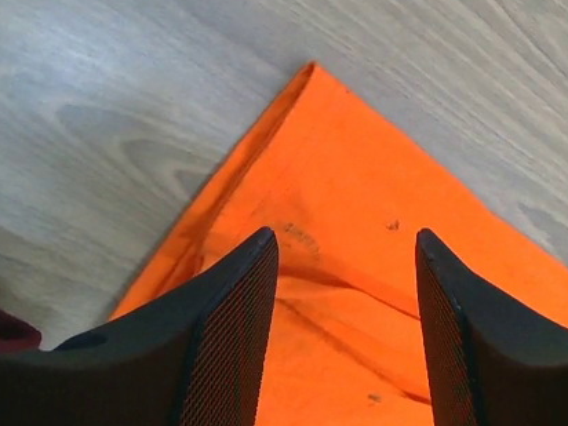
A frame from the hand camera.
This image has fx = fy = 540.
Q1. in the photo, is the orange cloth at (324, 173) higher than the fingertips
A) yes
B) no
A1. A

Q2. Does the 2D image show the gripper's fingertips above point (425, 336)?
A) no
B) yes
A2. B

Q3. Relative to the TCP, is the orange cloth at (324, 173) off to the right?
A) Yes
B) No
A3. B

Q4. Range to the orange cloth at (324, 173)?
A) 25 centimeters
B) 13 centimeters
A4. A

